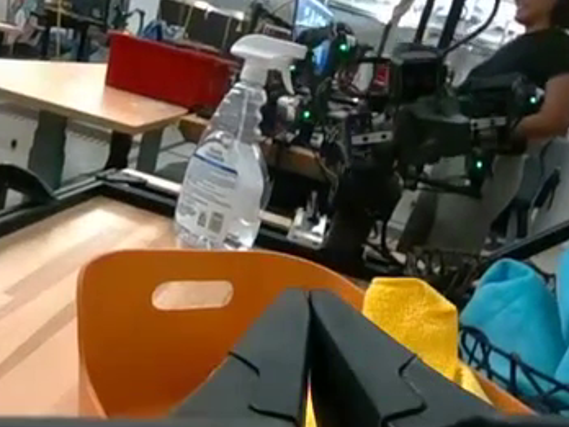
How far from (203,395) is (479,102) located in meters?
0.586

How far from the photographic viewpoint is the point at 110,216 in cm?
71.4

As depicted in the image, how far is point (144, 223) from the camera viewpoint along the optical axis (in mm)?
731

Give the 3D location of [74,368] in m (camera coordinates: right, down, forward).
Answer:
(-0.161, 0.119, 0.396)

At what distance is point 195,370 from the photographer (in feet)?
1.216

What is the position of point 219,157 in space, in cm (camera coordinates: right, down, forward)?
(-8.2, -7.0, 67.2)

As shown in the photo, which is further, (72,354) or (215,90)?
(215,90)

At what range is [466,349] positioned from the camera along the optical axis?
1.268 feet

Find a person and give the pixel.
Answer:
(548, 38)

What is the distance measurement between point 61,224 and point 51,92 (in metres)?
1.175

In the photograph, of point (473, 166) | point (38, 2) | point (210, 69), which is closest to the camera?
point (473, 166)

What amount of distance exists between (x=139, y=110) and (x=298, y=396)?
1818 millimetres

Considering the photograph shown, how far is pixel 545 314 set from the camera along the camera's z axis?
0.464m

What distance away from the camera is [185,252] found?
345 millimetres

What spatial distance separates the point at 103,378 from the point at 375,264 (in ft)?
1.689

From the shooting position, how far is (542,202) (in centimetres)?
332.7

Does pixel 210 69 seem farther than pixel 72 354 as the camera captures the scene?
Yes

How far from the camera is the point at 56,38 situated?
4.520m
